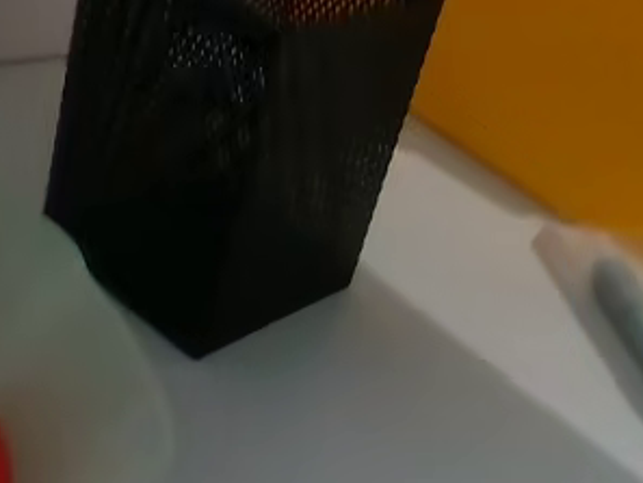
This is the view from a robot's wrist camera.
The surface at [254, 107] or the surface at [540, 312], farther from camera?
the surface at [540, 312]
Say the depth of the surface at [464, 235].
approx. 20.2 inches
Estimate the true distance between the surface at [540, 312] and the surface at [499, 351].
approx. 1.5 inches
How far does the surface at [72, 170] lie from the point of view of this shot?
approx. 15.6 inches
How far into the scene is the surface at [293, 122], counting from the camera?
approx. 13.9 inches
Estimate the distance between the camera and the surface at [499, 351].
approx. 17.7 inches
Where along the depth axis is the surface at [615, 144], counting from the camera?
approx. 20.2 inches
